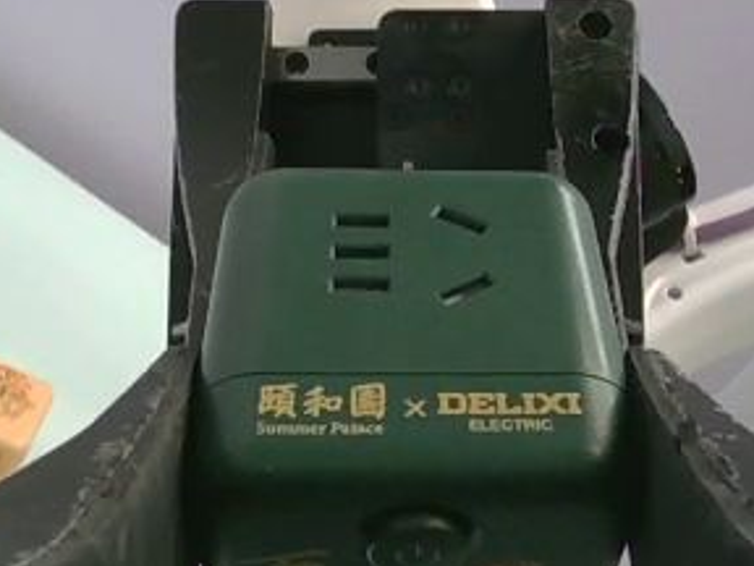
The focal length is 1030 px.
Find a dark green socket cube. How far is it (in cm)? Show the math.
Location: (409, 475)
Edge pixels: (192, 421), (619, 421)
Span in pixels = 619 - 192 = 427 px
Physical span ≈ 5.1 cm
Distance = focal length · physical span / span in pixels = 1030 · 5.1 / 427 = 12.3 cm
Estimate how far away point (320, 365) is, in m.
0.126
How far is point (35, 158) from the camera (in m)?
0.858
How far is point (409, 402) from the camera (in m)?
0.123
